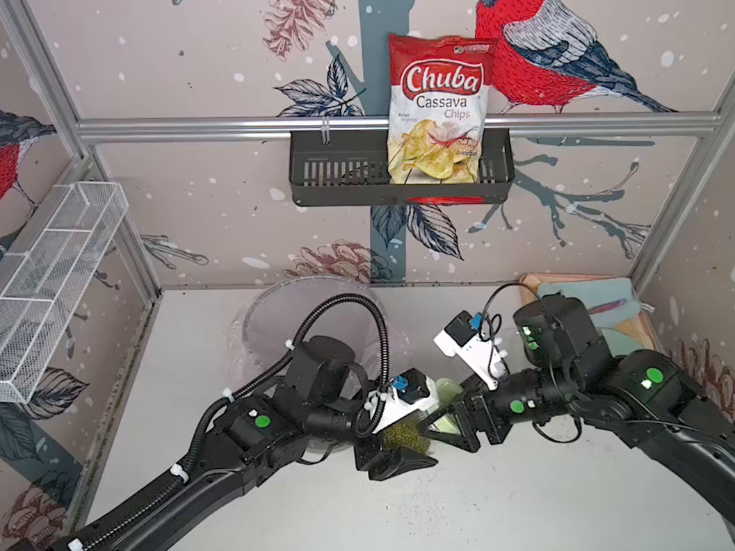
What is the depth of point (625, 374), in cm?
47.2
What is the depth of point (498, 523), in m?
0.875
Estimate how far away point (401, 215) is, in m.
1.160
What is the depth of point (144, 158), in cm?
101.3
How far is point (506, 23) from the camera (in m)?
0.866
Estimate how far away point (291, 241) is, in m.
1.194
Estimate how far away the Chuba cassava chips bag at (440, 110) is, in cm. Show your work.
Edges: (437, 185), (442, 36)
Physical span: about 24.7 cm
Span in the image = sqrt((442 - 437)^2 + (185 - 36)^2) = 149 px
Focal length: about 510 px
Depth = focal length * physical span / span in the image = 510 * 24.7 / 149 = 84.5 cm
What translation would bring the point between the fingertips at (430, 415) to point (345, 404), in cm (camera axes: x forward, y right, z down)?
-3.6, -10.8, -1.9
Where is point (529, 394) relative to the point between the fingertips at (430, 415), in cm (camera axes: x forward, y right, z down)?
-10.2, 9.5, -4.0
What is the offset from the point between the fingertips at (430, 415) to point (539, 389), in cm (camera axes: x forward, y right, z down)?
-9.9, 10.8, -4.5
